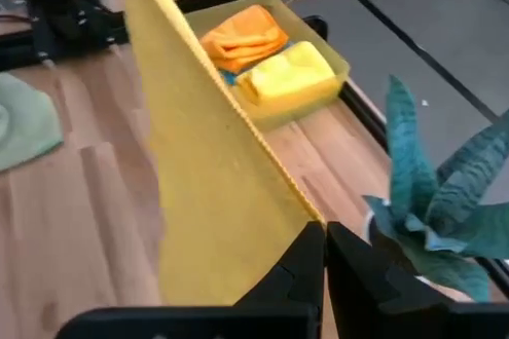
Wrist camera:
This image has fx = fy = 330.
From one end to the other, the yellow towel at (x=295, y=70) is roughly 14 centimetres.
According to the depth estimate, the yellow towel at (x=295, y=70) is 52 centimetres from the camera.
